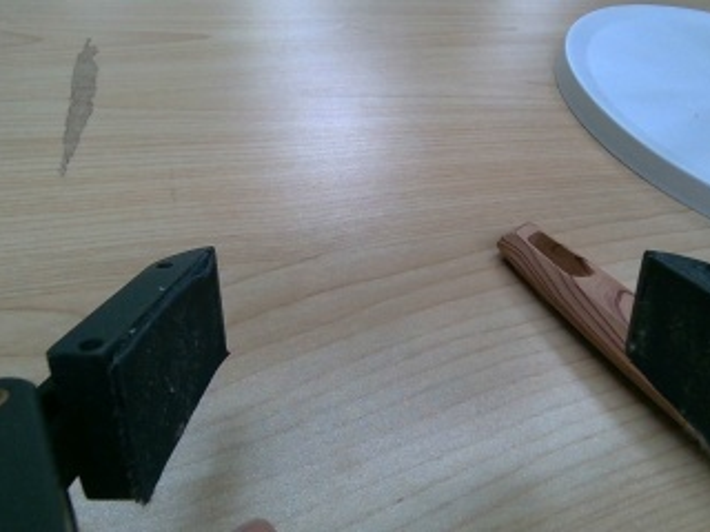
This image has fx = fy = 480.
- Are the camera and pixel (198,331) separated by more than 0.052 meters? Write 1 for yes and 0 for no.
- 1
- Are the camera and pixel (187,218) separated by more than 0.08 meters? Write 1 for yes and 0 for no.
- 1
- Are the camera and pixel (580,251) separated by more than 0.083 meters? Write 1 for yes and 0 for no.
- 1
